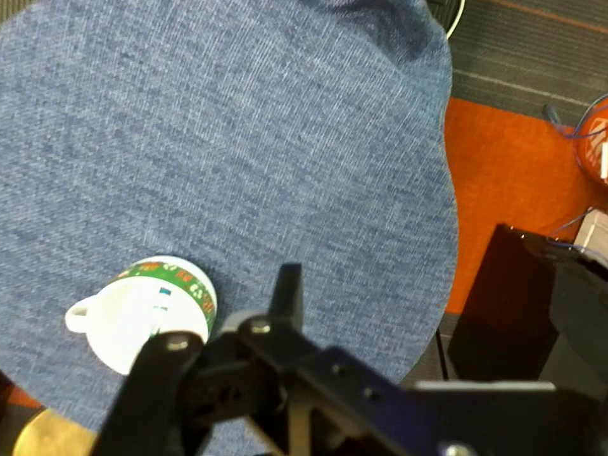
Of the two, the spot at (180, 364) and the spot at (141, 82), the one nearest the camera is the spot at (180, 364).
Of the two, the spot at (360, 63) and the spot at (482, 71), the one nearest the camera is the spot at (360, 63).
Of the two, the cup at pixel (120, 326) and the spot at (520, 211), the one nearest the camera is the cup at pixel (120, 326).
The cup at pixel (120, 326) and the spot at (360, 63) sit about 0.39 meters from each other.
In this image, the depth of the spot at (224, 222) is roughly 0.54 meters.
